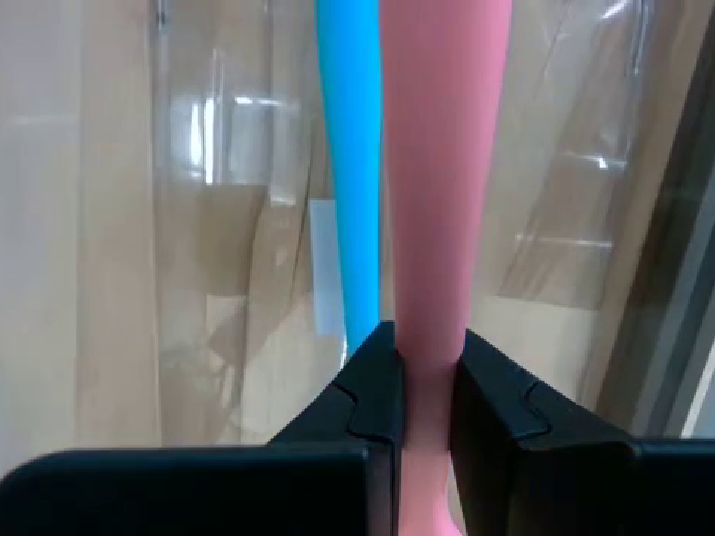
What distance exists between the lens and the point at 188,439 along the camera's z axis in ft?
0.569

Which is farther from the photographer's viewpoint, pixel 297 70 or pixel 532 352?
pixel 532 352

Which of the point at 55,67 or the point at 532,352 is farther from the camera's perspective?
the point at 532,352

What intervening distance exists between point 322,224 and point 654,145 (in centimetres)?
11.2

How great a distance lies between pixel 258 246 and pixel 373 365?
0.087 meters

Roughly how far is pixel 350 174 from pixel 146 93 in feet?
0.212

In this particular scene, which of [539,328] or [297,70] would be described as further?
[539,328]

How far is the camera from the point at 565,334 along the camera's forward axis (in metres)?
0.169

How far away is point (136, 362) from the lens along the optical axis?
0.166m

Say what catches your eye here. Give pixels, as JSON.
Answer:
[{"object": "pink utensil", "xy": [438, 166]}]

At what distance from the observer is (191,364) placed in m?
0.167

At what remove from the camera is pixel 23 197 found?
0.497 feet

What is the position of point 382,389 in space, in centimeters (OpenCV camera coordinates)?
(0.4, 1.8, 7.3)

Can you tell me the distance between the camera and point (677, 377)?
0.527 ft

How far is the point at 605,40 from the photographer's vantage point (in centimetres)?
14.6

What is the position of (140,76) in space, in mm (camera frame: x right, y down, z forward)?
(-63, -56, 144)

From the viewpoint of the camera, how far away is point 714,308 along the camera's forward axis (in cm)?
15.4

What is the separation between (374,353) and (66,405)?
0.441 feet
